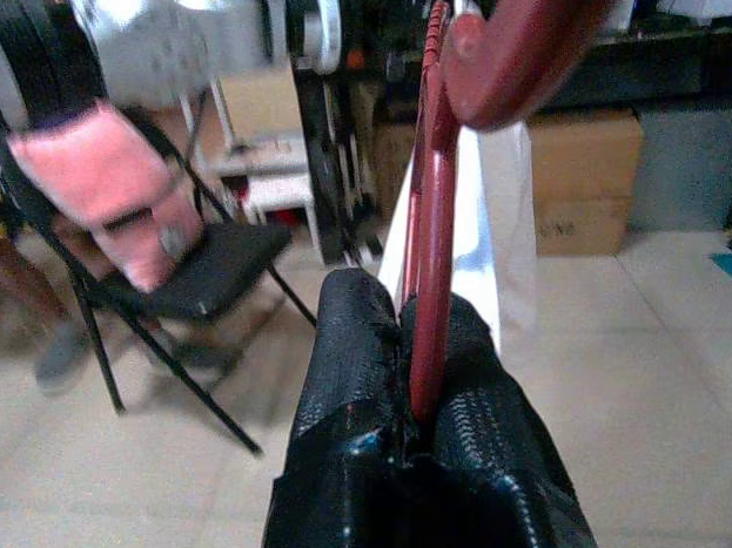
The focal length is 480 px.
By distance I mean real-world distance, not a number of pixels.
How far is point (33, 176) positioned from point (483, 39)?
3.346 ft

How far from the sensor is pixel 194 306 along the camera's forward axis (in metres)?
0.90

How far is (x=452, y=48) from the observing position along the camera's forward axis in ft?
0.18

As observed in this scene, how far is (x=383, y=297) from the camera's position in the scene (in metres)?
0.09

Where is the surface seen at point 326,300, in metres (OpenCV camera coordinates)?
(-0.007, 0.005, 0.083)

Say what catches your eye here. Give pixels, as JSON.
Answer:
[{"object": "red hanger", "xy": [431, 214]}]

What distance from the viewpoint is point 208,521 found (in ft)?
3.04

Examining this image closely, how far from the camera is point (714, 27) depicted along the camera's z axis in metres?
1.13

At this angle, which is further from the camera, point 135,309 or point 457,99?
point 135,309

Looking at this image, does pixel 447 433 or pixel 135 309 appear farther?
pixel 135 309

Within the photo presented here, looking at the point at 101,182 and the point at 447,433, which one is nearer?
the point at 447,433

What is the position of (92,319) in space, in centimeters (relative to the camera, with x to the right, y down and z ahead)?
(-62.2, 10.4, 107.7)

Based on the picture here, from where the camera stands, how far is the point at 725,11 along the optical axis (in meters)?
1.09

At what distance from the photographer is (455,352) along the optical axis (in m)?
0.07

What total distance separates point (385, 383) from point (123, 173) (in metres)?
1.00

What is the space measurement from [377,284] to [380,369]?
29mm

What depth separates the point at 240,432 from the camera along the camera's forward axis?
3.438 feet

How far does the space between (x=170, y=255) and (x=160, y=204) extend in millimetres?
107
